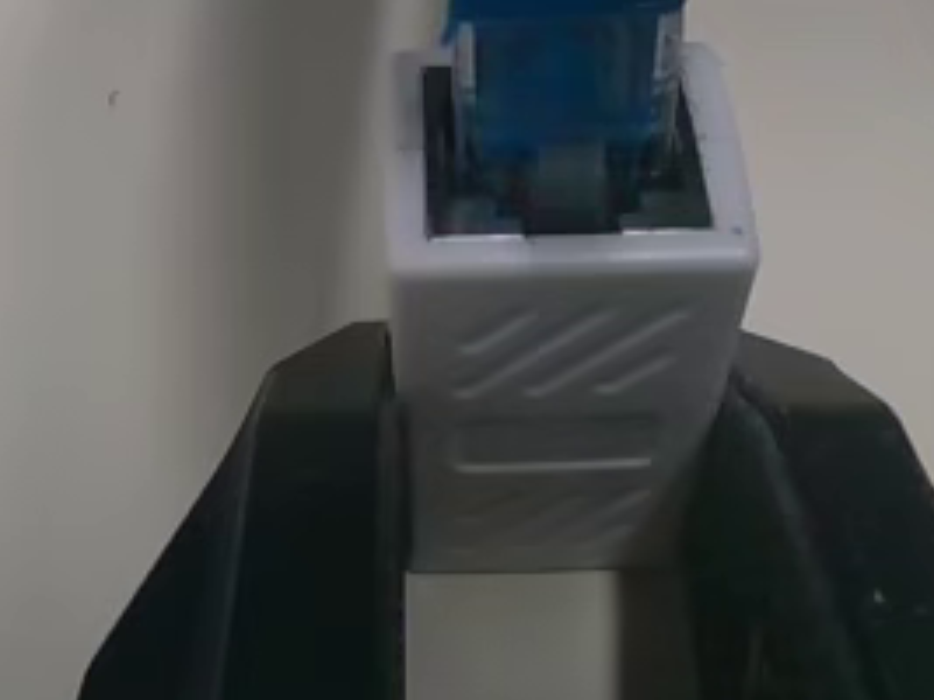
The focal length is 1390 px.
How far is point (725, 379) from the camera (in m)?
0.080
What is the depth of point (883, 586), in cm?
6.5
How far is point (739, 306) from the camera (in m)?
0.076
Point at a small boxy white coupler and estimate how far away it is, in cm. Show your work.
Location: (561, 358)
Endpoints: (391, 314), (741, 305)
Span in the image = √((741 − 391)² + (314 − 305)²) = 350 px
Real span ≈ 1.9 cm
Distance from the camera = focal length × real span ÷ span in the image = 1390 × 1.9 ÷ 350 = 7.5 cm
